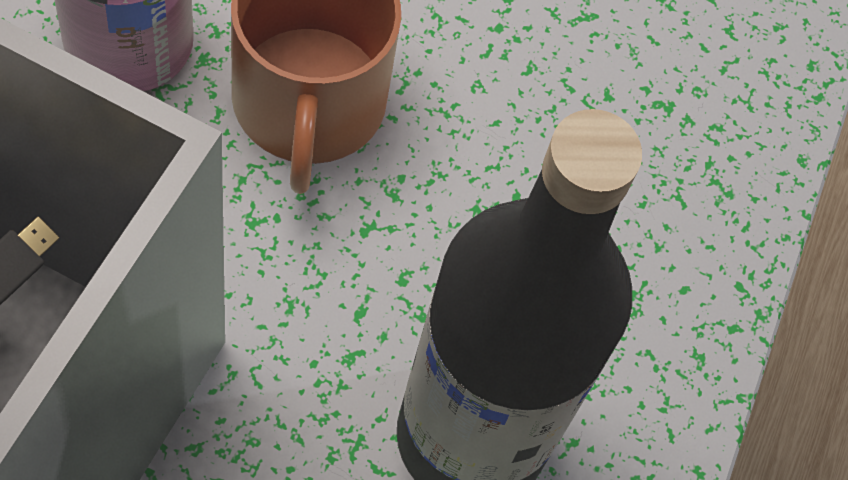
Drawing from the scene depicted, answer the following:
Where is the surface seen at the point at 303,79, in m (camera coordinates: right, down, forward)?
(-0.058, -0.077, 0.770)

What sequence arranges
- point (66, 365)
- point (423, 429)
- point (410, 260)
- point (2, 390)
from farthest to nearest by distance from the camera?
1. point (410, 260)
2. point (2, 390)
3. point (423, 429)
4. point (66, 365)

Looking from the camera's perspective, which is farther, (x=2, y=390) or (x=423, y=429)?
(x=2, y=390)

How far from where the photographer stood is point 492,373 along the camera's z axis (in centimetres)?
61.5

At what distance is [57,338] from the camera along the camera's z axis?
1.840 feet

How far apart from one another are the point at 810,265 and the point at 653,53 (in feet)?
2.788

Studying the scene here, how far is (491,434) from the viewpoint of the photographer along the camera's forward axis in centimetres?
67.4

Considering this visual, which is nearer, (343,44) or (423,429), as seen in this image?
(423,429)

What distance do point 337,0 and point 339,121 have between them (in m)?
0.076

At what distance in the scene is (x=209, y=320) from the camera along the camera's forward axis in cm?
74.0

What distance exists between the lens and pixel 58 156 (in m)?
0.673

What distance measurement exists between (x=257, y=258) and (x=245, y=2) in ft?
0.424

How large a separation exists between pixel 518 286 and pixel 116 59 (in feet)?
1.044

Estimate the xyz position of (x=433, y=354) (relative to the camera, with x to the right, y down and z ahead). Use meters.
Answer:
(0.004, 0.047, 0.655)

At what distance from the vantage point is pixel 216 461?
30.49 inches

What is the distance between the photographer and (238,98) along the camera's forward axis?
2.719 feet

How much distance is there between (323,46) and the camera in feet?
2.860
